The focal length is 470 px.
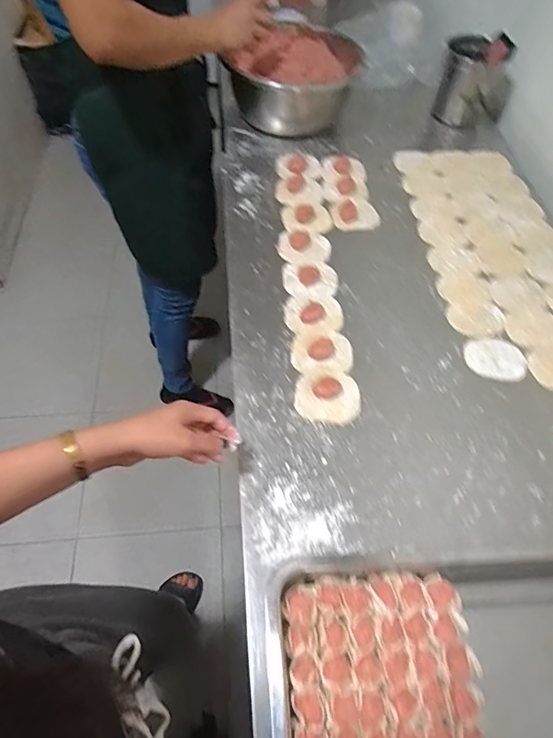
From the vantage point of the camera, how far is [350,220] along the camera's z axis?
32.69 inches

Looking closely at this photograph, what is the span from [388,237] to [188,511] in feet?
3.028

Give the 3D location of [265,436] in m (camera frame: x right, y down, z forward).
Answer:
(-0.014, 0.087, 0.596)

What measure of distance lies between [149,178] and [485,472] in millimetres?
838

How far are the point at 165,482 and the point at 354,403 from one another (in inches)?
33.71

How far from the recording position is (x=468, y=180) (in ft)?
2.958

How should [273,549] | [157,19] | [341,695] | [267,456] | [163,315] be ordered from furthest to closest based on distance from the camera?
[163,315] → [157,19] → [267,456] → [273,549] → [341,695]

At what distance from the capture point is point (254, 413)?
2.009ft

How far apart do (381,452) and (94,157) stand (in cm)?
83.9

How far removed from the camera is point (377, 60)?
1159 mm

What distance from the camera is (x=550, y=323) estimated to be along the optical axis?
72.0cm

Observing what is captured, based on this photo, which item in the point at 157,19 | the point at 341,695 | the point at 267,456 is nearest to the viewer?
the point at 341,695

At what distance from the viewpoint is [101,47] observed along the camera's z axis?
25.78 inches

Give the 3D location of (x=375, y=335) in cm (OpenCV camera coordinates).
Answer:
(14.6, -4.9, 69.0)

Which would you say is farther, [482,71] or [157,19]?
[482,71]

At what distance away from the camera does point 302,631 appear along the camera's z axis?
446 mm

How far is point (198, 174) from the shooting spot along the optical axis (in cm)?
101.2

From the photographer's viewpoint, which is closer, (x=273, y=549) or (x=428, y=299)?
(x=273, y=549)

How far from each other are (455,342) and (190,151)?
668 millimetres

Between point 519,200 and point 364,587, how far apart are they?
774mm

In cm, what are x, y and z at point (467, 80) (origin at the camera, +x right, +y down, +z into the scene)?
(38.3, -57.8, 94.8)

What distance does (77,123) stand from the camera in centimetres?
92.1

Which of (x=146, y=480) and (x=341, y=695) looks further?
(x=146, y=480)
